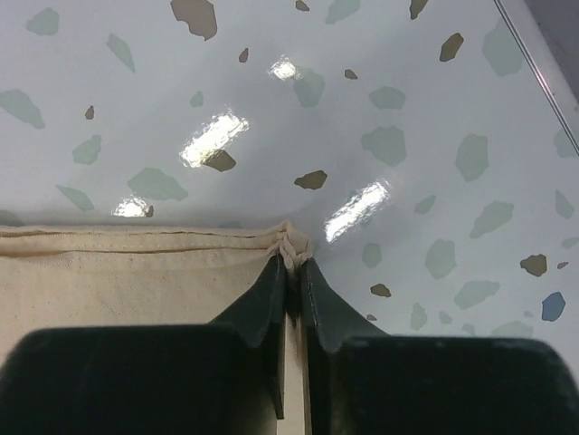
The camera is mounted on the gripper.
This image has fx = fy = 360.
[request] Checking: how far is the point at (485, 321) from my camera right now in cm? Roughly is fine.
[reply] 17 centimeters or so.
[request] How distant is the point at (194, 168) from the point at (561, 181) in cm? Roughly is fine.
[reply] roughly 15 centimeters
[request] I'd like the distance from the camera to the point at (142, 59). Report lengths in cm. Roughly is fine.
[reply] 13 centimeters.
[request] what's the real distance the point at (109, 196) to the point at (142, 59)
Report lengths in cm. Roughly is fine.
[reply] About 5 centimeters, straight-line.
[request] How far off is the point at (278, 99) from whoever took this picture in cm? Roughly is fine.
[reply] 13 centimeters.
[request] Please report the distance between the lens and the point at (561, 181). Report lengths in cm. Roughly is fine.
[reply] That's 15 centimeters.
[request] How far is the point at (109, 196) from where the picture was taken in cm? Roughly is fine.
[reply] 14 centimeters or so.
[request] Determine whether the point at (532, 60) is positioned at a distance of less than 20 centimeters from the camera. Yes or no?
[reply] yes
